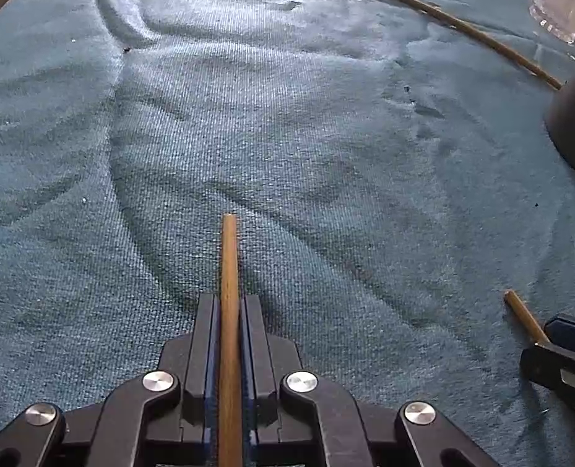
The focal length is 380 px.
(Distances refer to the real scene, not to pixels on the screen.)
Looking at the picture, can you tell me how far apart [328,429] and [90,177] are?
135 millimetres

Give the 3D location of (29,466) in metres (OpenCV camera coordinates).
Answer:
(-0.044, 0.044, 0.047)

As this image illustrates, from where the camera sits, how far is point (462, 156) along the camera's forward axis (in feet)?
0.629

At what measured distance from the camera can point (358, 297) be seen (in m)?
0.140

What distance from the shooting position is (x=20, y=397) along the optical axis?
0.096m

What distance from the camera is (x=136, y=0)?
8.79 inches

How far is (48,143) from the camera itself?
149mm

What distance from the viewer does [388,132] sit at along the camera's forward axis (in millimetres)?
189

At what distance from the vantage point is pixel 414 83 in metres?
0.217

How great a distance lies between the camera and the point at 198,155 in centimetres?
15.9

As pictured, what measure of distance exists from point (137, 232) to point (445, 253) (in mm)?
129

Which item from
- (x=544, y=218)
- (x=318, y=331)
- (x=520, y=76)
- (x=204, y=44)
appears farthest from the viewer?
(x=520, y=76)

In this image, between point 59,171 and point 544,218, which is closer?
point 59,171

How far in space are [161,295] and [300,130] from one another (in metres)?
0.101

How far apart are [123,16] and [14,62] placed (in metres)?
0.081

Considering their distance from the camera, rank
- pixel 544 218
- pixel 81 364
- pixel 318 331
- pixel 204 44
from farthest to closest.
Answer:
pixel 204 44
pixel 544 218
pixel 318 331
pixel 81 364

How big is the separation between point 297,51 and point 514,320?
189 millimetres

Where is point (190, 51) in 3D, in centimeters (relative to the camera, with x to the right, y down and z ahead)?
(-5.4, -10.6, 19.7)

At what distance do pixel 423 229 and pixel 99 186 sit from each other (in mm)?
140

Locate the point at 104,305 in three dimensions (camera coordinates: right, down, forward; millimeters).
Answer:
(-63, 26, 120)

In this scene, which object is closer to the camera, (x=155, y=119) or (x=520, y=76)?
(x=155, y=119)

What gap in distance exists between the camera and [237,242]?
0.142 m

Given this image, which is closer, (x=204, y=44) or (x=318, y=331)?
(x=318, y=331)
